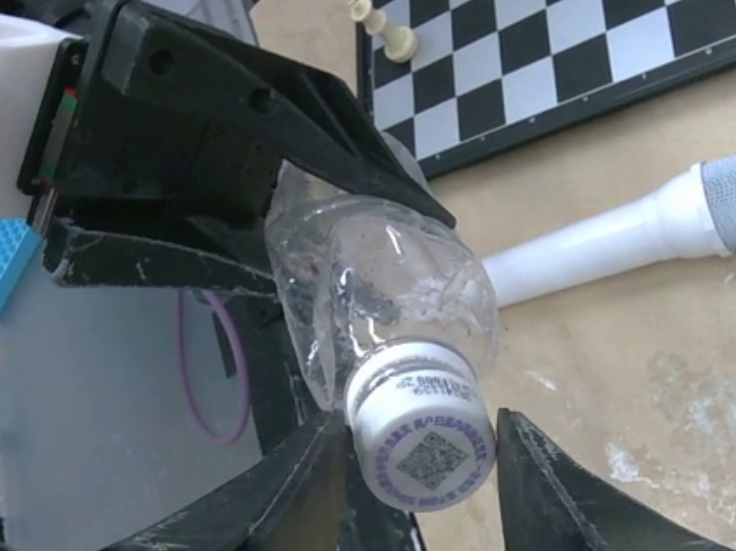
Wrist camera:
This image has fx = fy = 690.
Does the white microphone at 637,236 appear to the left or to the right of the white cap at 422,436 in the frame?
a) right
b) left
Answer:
a
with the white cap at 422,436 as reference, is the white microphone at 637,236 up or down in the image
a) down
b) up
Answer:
b
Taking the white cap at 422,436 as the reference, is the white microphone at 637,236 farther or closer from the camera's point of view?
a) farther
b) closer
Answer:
a
